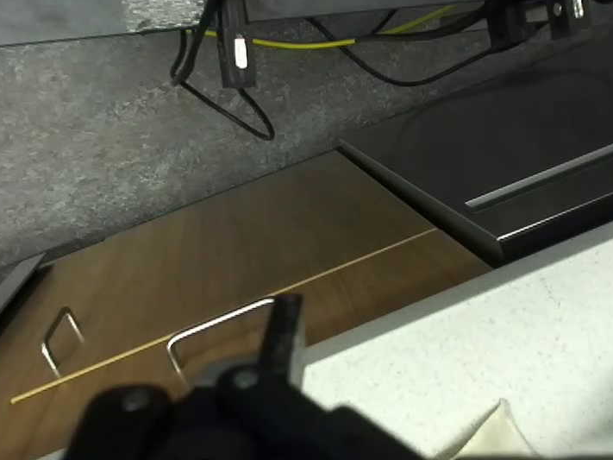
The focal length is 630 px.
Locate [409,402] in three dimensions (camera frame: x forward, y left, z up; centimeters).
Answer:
(46.9, -7.8, -12.9)

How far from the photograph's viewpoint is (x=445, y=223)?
2.118 feet

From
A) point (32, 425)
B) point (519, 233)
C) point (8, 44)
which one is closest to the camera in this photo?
point (8, 44)

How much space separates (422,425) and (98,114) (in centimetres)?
96.5

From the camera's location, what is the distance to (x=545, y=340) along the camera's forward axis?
473mm

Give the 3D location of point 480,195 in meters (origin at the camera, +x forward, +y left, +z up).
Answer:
(0.634, -0.178, 0.035)

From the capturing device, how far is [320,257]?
697mm

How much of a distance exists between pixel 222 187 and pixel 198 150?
9.0cm

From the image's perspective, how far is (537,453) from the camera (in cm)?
49.5

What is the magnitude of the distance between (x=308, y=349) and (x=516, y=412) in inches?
6.73

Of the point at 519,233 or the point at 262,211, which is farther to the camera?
the point at 262,211

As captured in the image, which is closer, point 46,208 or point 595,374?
point 595,374

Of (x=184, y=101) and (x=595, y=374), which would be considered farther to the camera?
(x=184, y=101)

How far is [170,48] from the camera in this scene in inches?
47.83

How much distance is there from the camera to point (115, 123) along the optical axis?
123.8cm

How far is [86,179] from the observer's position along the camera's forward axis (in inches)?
49.70

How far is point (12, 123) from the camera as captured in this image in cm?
120.9

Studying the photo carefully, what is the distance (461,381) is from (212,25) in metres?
0.31

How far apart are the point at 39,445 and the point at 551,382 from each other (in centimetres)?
41.8

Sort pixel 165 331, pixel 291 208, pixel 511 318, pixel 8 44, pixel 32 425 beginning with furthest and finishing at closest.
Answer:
pixel 291 208 > pixel 165 331 > pixel 32 425 > pixel 511 318 > pixel 8 44

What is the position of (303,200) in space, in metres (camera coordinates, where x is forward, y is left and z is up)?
(0.947, 0.003, 0.044)

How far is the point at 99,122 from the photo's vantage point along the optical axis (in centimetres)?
123.2

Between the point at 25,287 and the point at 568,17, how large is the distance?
3.010 feet
